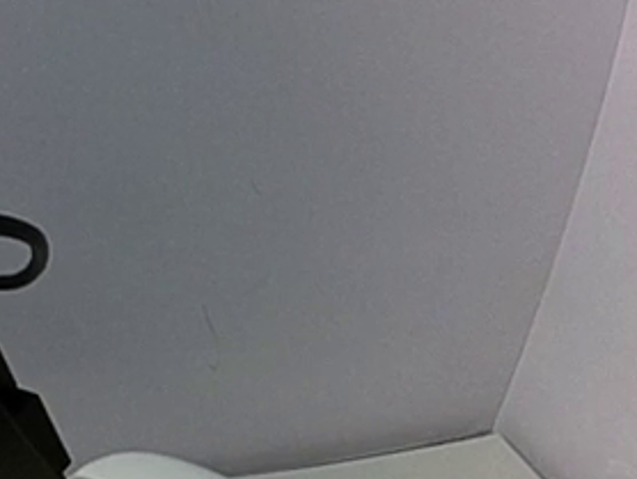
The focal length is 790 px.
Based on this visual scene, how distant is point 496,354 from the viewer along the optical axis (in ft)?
2.615

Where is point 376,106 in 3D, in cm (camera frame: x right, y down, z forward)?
(4.5, -10.1, 59.8)

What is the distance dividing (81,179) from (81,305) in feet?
0.326

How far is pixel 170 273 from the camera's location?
0.580 meters

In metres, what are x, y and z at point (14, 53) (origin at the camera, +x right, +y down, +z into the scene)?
(-0.189, -0.116, 0.458)

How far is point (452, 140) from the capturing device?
2.120ft

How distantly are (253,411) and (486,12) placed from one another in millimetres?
389

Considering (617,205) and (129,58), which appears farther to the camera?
(617,205)

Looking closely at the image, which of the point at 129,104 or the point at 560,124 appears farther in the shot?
the point at 560,124

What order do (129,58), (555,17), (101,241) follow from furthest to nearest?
(555,17)
(101,241)
(129,58)

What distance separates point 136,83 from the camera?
50.4 cm

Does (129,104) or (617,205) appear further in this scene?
(617,205)

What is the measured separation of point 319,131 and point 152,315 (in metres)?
0.188

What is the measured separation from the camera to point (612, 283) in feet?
2.315

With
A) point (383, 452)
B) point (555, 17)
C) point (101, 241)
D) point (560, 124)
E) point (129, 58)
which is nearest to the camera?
point (129, 58)

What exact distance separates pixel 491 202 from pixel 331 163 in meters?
0.177

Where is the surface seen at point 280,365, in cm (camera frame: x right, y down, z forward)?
(-3.2, 10.8, 66.7)

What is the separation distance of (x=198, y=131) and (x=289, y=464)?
0.349 m

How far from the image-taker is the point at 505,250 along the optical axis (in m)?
0.734

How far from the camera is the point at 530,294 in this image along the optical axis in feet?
2.555

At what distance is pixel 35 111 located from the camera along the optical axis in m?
0.481

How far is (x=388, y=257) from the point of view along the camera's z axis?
2.197 feet

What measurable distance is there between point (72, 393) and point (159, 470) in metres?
0.501
